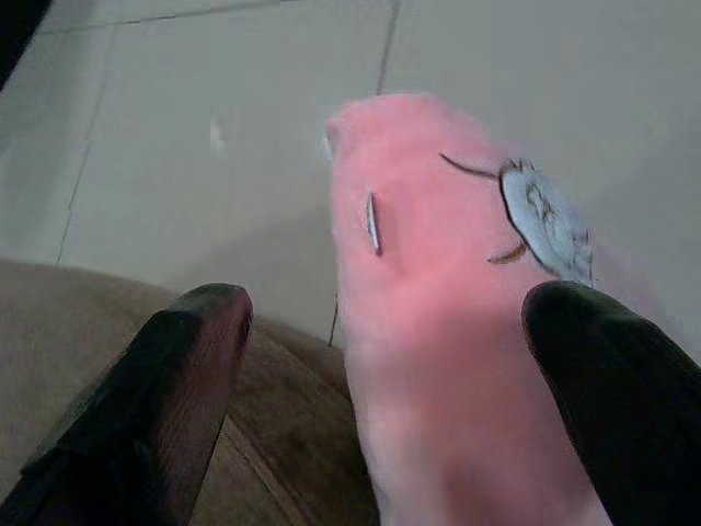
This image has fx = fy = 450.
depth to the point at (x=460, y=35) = 22.0 inches
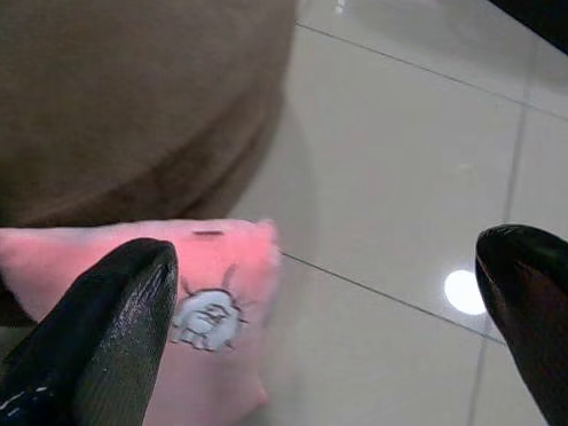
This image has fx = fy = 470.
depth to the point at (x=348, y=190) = 34.4 inches
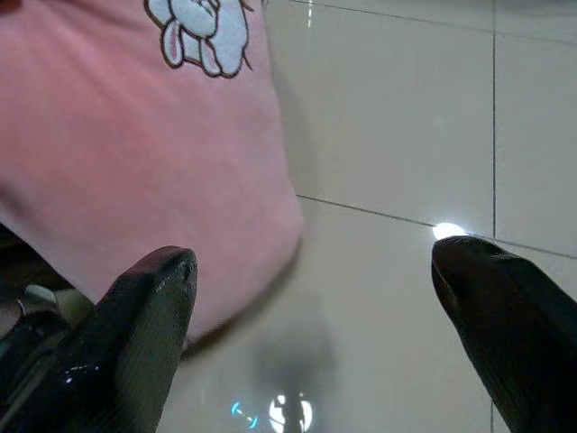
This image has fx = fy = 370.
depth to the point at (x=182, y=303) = 3.5 inches
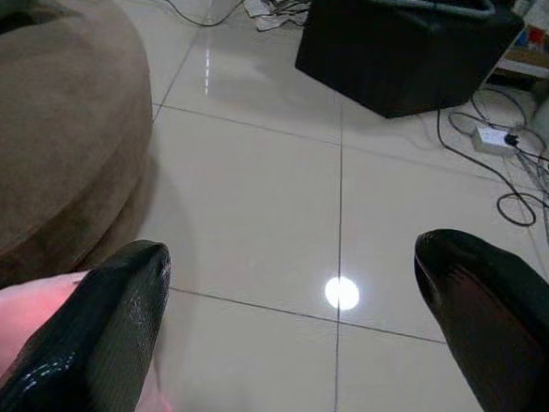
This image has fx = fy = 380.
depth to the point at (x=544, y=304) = 2.6 inches
